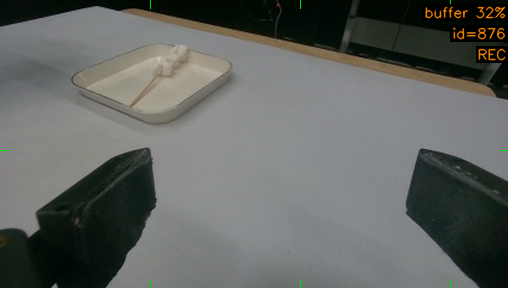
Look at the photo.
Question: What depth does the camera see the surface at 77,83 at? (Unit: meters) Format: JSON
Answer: {"value_m": 0.301}

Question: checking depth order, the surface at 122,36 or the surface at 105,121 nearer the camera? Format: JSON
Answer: {"value": "surface at 105,121"}

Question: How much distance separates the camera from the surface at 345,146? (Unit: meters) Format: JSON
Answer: {"value_m": 0.252}

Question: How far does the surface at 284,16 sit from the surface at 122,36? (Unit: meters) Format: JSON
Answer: {"value_m": 1.566}

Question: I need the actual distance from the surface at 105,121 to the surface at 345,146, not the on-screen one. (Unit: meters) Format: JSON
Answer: {"value_m": 0.245}

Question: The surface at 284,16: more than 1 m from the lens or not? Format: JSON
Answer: {"value": true}

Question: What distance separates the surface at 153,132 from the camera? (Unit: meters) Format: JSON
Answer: {"value_m": 0.258}

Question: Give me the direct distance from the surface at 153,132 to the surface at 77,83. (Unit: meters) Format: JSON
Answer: {"value_m": 0.128}

